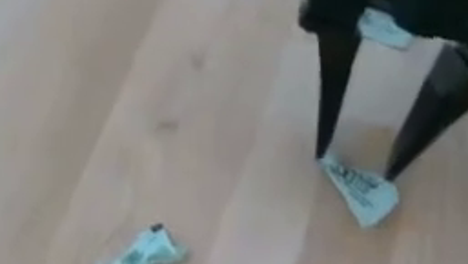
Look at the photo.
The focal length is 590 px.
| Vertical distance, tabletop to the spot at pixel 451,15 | 13.0 cm |
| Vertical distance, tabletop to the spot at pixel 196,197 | 0.0 cm |
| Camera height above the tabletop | 31.8 cm |
